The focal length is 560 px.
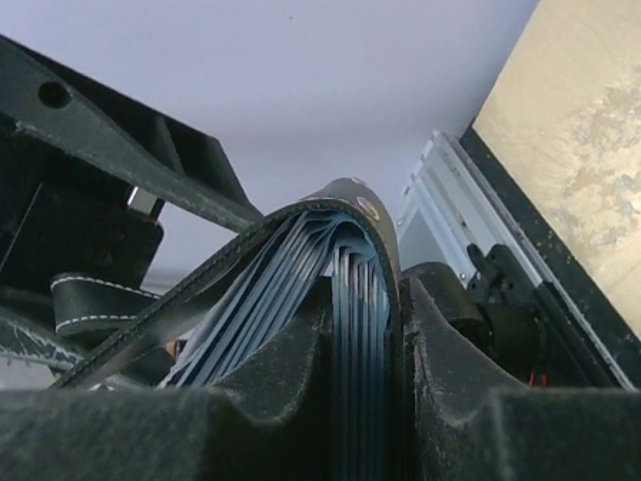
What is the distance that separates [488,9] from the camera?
0.586 m

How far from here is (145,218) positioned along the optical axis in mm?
230

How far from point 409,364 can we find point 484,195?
0.525m

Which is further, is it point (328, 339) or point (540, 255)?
point (540, 255)

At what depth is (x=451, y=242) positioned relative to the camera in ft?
2.068

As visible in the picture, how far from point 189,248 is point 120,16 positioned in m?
0.292

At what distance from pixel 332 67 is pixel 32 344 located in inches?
19.13

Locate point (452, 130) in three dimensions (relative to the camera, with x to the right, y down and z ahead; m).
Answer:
(0.165, -0.136, 0.685)

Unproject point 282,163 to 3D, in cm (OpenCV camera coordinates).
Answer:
(-4.4, -9.1, 67.2)

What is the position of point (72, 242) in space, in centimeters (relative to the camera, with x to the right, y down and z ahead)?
(-9.2, 0.1, 21.8)

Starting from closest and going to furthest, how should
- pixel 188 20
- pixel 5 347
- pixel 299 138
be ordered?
pixel 5 347
pixel 188 20
pixel 299 138

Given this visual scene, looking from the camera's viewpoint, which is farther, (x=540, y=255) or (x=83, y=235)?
(x=540, y=255)

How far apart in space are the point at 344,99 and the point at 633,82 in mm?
306

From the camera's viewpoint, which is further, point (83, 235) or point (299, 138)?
point (299, 138)

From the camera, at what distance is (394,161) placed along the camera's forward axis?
2.303 feet

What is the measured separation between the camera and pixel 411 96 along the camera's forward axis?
25.34 inches

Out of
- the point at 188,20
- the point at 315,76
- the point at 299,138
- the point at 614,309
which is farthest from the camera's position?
the point at 299,138

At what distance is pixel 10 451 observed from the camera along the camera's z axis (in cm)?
3.5

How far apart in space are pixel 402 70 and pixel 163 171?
49.4 cm

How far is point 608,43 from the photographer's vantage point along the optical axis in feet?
1.485

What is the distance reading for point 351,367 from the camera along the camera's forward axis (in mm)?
115

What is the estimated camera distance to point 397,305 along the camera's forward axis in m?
0.117

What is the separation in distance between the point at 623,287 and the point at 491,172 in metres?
0.211
